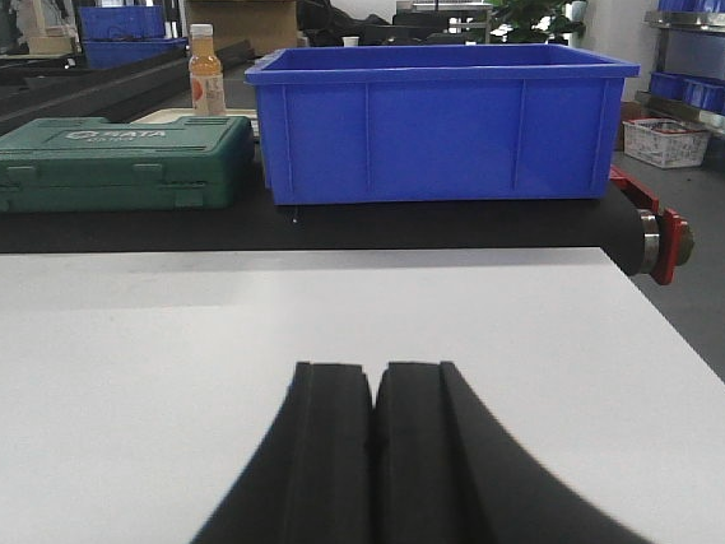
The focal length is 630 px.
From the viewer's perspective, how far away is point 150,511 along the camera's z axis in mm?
404

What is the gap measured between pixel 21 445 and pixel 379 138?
0.50 m

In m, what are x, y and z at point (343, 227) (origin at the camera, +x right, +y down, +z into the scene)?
(-0.024, -0.056, 0.796)

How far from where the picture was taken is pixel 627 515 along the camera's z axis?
391mm

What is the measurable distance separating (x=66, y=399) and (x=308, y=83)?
428 mm

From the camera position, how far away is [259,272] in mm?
729

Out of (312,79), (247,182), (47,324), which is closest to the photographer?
(47,324)

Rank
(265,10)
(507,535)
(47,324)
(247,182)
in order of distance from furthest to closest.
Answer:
(265,10) > (247,182) > (47,324) > (507,535)

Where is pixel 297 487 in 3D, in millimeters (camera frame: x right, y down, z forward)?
(-8, 28, 84)

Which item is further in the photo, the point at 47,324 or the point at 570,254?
the point at 570,254

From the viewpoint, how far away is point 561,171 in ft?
2.59

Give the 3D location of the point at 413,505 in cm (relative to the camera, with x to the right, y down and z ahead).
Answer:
(0.7, 3.0, 8.3)

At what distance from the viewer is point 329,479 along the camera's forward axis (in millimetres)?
86

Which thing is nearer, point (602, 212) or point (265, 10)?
point (602, 212)

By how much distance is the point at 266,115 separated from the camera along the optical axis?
30.15 inches

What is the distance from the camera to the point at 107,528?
1.290 ft

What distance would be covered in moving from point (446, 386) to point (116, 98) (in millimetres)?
1380

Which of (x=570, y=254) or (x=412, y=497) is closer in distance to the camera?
(x=412, y=497)

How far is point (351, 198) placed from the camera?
2.651 ft

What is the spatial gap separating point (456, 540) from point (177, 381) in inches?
19.15

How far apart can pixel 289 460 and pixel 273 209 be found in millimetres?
745

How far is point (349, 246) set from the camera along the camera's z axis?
785 millimetres

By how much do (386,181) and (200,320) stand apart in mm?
302
